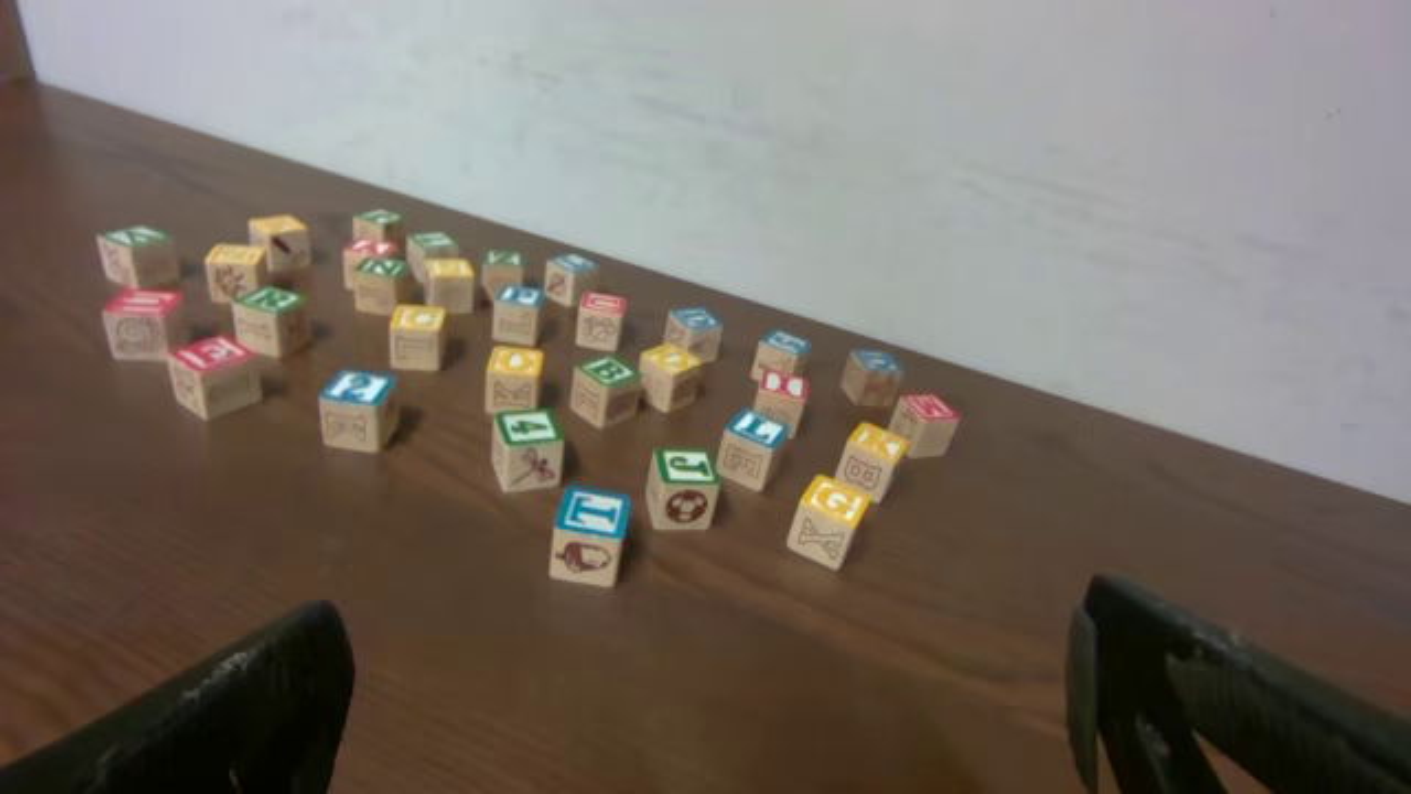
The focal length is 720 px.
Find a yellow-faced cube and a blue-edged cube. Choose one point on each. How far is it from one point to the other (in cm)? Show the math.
Yellow-faced cube: pixel (832, 523), depth ~ 35.5 cm
Blue-edged cube: pixel (589, 537), depth ~ 31.0 cm
Difference in the image plane ~ 11.3 cm
Depth difference = 35.5 - 31.0 = 4.5 cm
Total distance = sqrt(difference in the image plane**2 + depth difference**2) = sqrt(11.3**2 + 4.5**2) = 12.2 cm
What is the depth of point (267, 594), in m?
0.289
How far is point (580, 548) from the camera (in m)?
0.313
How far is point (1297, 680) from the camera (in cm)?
6.8
